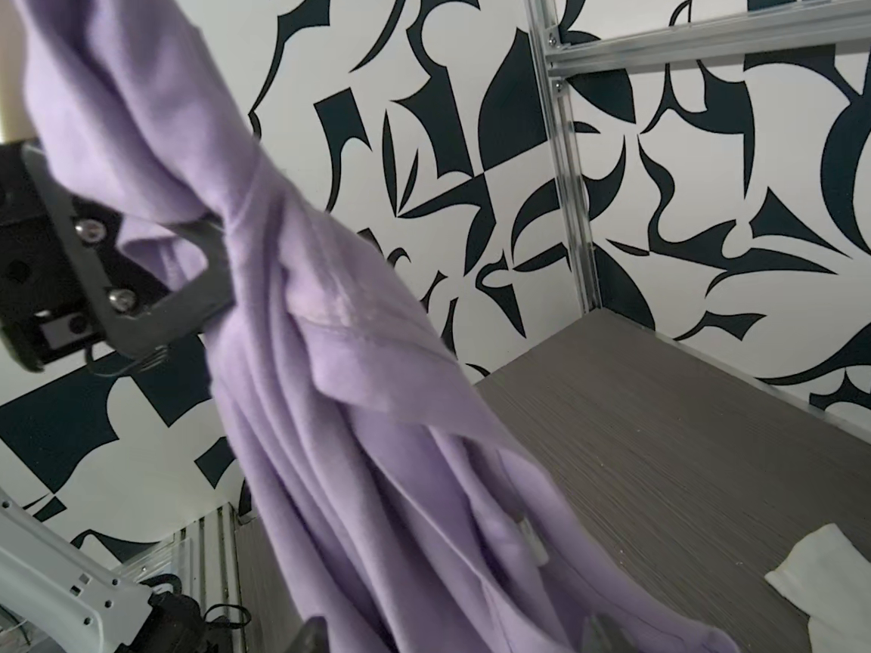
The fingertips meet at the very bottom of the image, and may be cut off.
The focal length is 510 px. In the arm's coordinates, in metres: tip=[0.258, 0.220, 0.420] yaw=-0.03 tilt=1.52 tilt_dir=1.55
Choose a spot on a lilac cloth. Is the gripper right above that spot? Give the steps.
Lilac cloth: pixel (319, 320)
Spot straight below the gripper: below the picture
Offset right in the picture ≈ -0.019 m
Offset up in the picture ≈ 0.048 m
Picture right, in the arm's axes = (cos(yaw), sin(yaw)) = (cos(-0.03), sin(-0.03)) = (1.000, -0.030)
Picture up, in the arm's axes = (-sin(yaw), cos(yaw)) = (0.030, 1.000)
Move = offset right * picture right + offset up * picture up = -0.019 * (1.000, -0.030) + 0.048 * (0.030, 1.000) = (-0.018, 0.049) m
Goal = tip + move = (0.258, 0.220) + (-0.018, 0.049) = (0.240, 0.269) m
Distance to move = sqrt((-0.018)^2 + 0.049^2) = 0.052 m
Lined up (within 0.02 m)? 0.052 >= 0.02, so no
